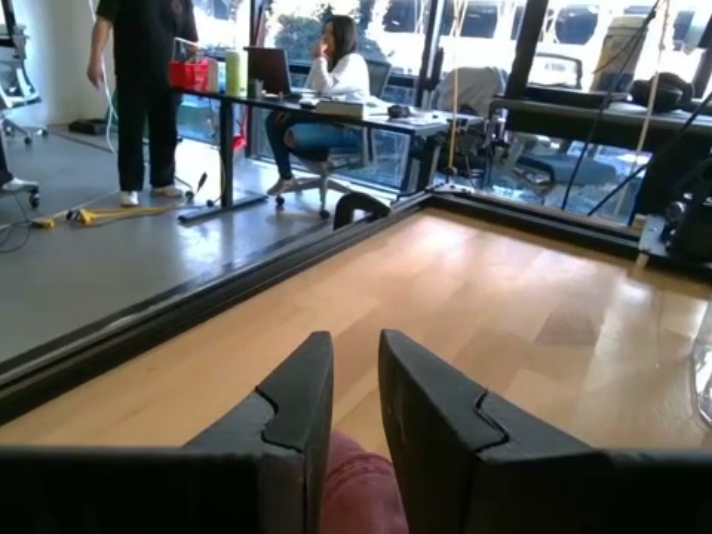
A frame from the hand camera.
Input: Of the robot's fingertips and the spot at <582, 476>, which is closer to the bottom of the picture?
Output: the spot at <582, 476>
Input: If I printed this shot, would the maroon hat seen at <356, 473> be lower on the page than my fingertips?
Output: yes
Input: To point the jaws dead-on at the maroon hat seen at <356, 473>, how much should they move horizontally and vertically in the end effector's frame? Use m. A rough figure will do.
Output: right by 0.01; down by 0.12
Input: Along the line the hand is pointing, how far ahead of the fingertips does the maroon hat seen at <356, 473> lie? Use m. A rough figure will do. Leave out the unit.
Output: 0.09
